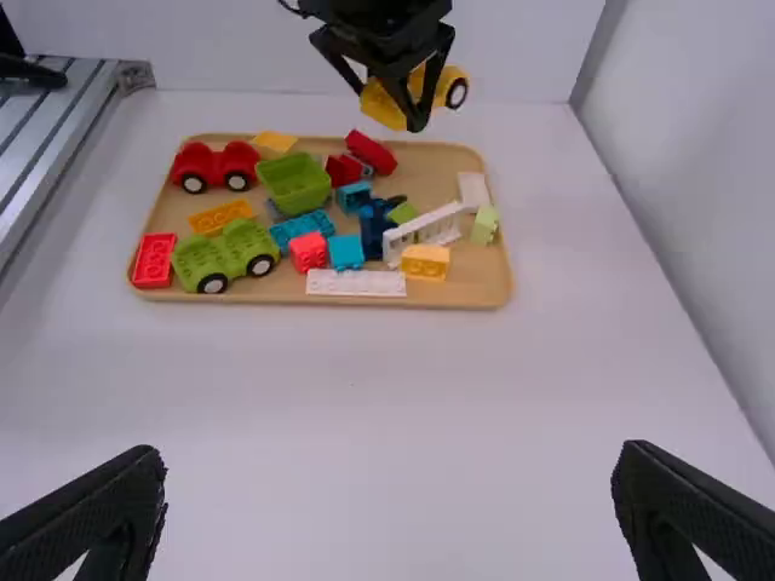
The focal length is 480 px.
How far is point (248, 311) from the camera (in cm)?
44.7
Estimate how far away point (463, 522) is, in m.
0.345
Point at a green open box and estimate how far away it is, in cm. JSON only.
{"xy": [294, 184], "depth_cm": 52.7}
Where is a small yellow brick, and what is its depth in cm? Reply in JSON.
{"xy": [425, 262], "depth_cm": 47.0}
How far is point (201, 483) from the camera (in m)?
0.347
